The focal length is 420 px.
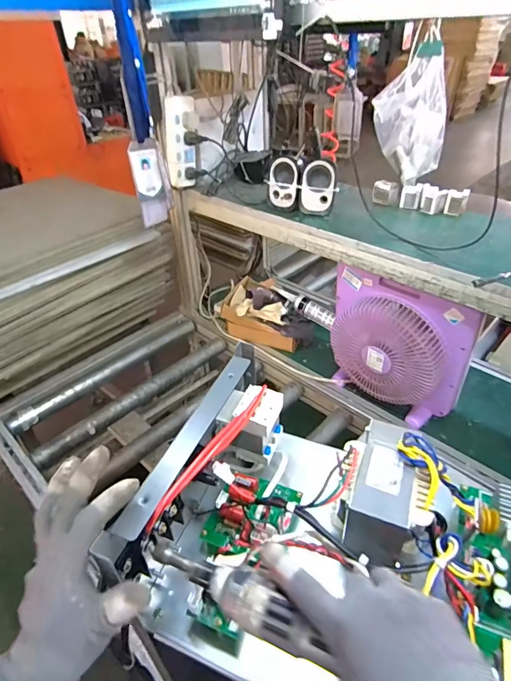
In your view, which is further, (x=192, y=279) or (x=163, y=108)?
(x=192, y=279)

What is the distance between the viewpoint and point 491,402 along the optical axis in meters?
1.01

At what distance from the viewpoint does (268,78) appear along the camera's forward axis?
3.930 ft

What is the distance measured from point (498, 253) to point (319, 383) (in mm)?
525

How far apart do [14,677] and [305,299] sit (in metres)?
1.06

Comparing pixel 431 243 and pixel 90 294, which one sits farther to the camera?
pixel 90 294

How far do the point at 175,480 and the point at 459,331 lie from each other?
0.66m

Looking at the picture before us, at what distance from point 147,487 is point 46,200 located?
4.050ft

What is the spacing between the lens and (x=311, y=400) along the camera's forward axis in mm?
1132

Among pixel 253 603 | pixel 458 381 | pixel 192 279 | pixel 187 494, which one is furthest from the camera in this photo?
pixel 192 279

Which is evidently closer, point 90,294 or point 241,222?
point 241,222

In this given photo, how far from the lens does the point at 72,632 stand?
0.29 meters

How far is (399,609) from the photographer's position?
25.0 cm

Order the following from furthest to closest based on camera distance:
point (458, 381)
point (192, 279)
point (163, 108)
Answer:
point (192, 279) > point (163, 108) > point (458, 381)

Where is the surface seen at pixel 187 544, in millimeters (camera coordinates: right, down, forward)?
(-76, 229, 464)

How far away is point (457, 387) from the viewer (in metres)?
0.92

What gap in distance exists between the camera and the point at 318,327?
4.022ft

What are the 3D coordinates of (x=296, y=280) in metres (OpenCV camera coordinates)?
(0.184, -0.270, 1.871)

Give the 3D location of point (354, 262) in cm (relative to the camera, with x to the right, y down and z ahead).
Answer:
(20.7, -16.3, 86.9)

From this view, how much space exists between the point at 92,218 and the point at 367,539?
1150mm

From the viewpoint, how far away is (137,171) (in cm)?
88.8

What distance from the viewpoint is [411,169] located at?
0.98 meters

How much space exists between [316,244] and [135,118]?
17.99 inches
